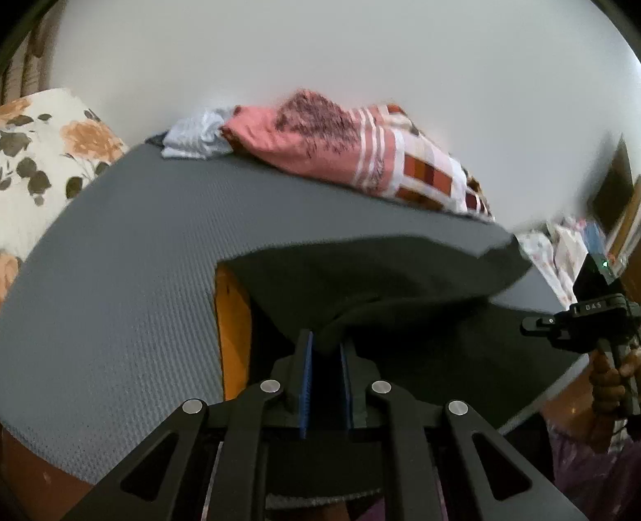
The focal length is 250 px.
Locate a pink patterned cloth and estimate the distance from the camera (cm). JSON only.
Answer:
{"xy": [343, 144], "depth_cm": 44.8}

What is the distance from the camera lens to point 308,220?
0.372 meters

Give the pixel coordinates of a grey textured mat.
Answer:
[96, 301]

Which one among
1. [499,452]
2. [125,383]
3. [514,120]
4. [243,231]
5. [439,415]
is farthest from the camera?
[514,120]

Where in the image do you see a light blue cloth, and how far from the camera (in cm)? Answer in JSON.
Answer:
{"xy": [195, 137], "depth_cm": 41.3}

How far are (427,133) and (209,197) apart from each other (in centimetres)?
60.8

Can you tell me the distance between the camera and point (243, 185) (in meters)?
0.397

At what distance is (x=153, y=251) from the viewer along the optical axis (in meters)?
0.238

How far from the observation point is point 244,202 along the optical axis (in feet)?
1.179

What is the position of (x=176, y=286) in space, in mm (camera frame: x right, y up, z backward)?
(-140, -24, -219)

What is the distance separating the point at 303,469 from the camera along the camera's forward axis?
121 millimetres

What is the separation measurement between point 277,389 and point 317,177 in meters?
0.461

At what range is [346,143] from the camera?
0.450 m

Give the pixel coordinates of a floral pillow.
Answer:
(39, 158)

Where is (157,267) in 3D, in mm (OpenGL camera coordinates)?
(-170, -6, -226)

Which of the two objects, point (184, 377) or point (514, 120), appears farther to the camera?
point (514, 120)

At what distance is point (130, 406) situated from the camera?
12.3 cm

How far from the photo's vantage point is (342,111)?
1.780 ft

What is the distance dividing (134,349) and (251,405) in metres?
0.163

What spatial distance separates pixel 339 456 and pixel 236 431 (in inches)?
4.42

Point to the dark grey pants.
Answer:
[384, 281]

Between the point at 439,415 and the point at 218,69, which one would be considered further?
the point at 218,69
